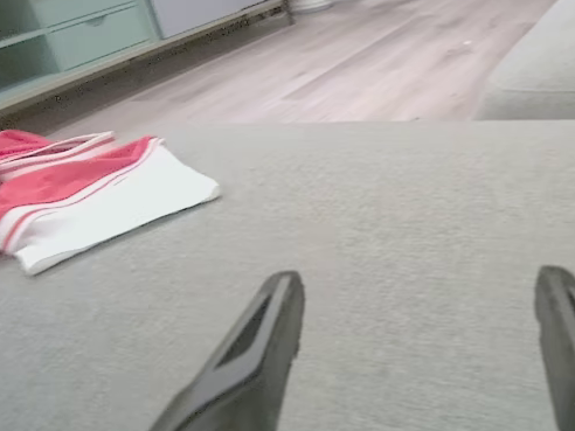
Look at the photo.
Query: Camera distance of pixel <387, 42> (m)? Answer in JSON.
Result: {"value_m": 2.51}
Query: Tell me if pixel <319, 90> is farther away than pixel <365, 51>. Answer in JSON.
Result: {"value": false}
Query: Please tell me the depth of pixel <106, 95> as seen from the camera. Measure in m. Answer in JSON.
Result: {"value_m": 2.69}
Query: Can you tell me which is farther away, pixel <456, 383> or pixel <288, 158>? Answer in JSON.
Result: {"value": "pixel <288, 158>"}
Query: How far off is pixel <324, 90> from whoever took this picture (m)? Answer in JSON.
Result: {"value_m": 2.05}
